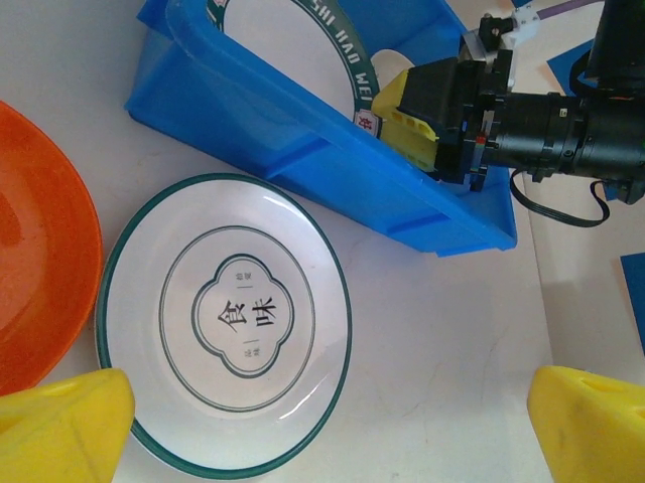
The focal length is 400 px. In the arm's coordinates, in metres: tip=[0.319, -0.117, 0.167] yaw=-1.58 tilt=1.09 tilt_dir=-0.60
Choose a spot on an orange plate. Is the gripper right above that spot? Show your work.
Orange plate: at (50, 231)
Where the gripper would land: (101, 394)
Error right in the image ≈ -0.040 m
Error up in the image ≈ 0.070 m
Image right, in the arm's axes = (cos(yaw), sin(yaw)) = (cos(-1.58), sin(-1.58)) = (-0.009, -1.000)
Image up, in the arm's axes = (-sin(yaw), cos(yaw)) = (1.000, -0.009)
Move = error right * image right + error up * image up = -0.040 * (-0.009, -1.000) + 0.070 * (1.000, -0.009) = (0.070, 0.039) m
New position = tip + move = (0.319, -0.117) + (0.070, 0.039) = (0.389, -0.078) m
Length of the move = sqrt(0.070^2 + 0.039^2) = 0.080 m
Lined up (within 0.02 m)? 0.080 >= 0.02, so no
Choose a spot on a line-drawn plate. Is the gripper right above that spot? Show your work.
Line-drawn plate: at (225, 317)
Where the gripper would land: (101, 394)
Error right in the image ≈ 0.061 m
Error up in the image ≈ 0.045 m
Image right, in the arm's axes = (cos(yaw), sin(yaw)) = (cos(-1.58), sin(-1.58)) = (-0.009, -1.000)
Image up, in the arm's axes = (-sin(yaw), cos(yaw)) = (1.000, -0.009)
Move = error right * image right + error up * image up = 0.061 * (-0.009, -1.000) + 0.045 * (1.000, -0.009) = (0.044, -0.061) m
New position = tip + move = (0.319, -0.117) + (0.044, -0.061) = (0.363, -0.178) m
Length of the move = sqrt(0.044^2 + (-0.061)^2) = 0.075 m
Lined up (within 0.02 m)? 0.075 >= 0.02, so no
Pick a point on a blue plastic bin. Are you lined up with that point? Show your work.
Blue plastic bin: at (203, 91)
Where the gripper would land: (101, 394)
Error right in the image ≈ 0.000 m
Error up in the image ≈ 0.143 m
Image right, in the arm's axes = (cos(yaw), sin(yaw)) = (cos(-1.58), sin(-1.58)) = (-0.009, -1.000)
Image up, in the arm's axes = (-sin(yaw), cos(yaw)) = (1.000, -0.009)
Move = error right * image right + error up * image up = 0.000 * (-0.009, -1.000) + 0.143 * (1.000, -0.009) = (0.143, -0.001) m
New position = tip + move = (0.319, -0.117) + (0.143, -0.001) = (0.462, -0.118) m
Length of the move = sqrt(0.143^2 + (-0.001)^2) = 0.143 m
Lined up (within 0.02 m)? 0.143 >= 0.02, so no
